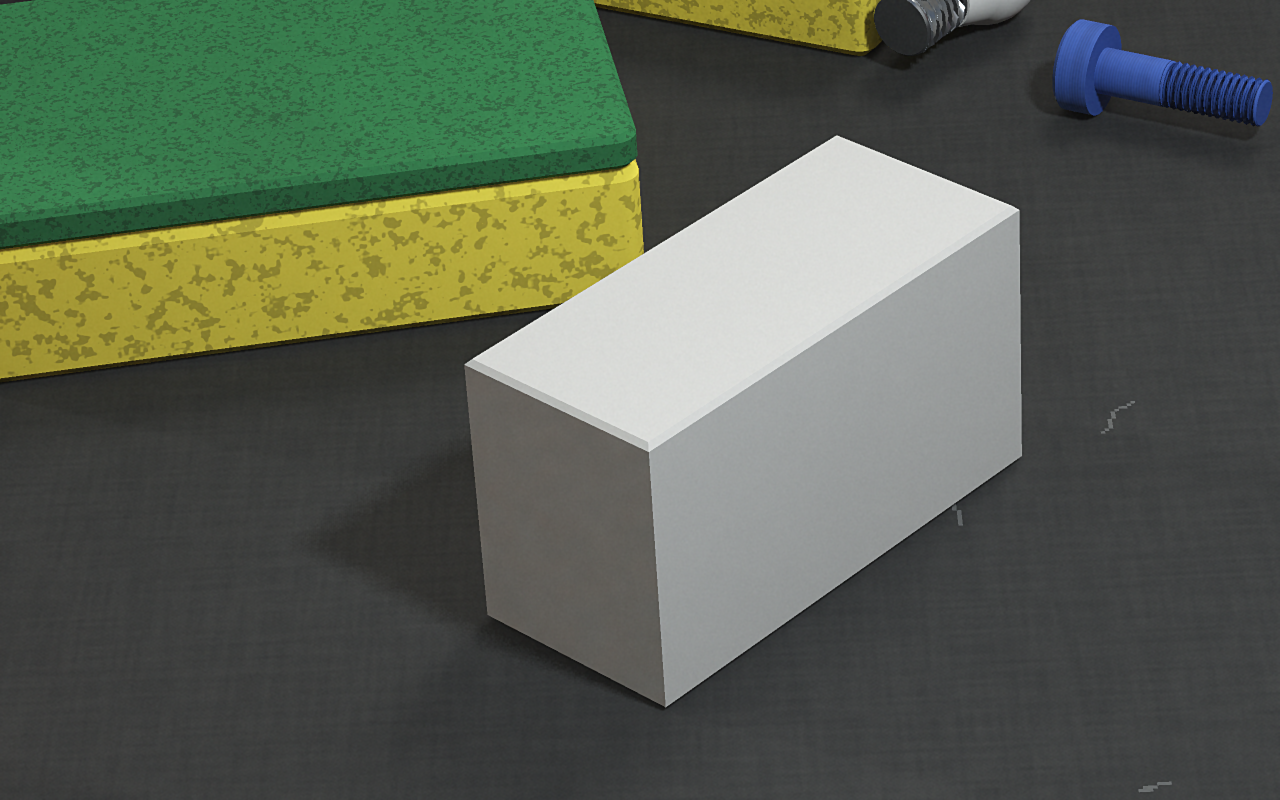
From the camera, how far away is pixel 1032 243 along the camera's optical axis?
701 millimetres

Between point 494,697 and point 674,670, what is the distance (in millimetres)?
26

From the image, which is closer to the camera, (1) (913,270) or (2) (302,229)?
(1) (913,270)

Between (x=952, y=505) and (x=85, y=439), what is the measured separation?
133 millimetres

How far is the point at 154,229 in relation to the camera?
26.51 inches

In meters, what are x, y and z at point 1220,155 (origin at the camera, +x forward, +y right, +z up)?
(0.721, 0.095, 0.040)

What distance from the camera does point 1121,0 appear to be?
0.767 metres

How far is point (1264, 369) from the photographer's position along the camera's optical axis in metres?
0.667

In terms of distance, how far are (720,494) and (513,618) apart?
0.041 meters

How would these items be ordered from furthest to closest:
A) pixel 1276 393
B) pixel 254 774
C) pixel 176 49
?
pixel 176 49 → pixel 1276 393 → pixel 254 774

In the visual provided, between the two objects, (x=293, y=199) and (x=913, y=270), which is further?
(x=293, y=199)

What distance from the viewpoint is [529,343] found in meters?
0.603

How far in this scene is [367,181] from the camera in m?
0.673

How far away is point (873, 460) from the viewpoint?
62.1 centimetres

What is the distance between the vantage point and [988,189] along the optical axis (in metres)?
0.716

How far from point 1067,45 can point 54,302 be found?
17.3cm

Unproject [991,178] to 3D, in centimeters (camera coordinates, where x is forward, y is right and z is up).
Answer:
(71.9, 5.7, 3.6)

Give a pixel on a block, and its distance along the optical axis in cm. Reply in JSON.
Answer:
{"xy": [746, 415], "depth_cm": 59.5}
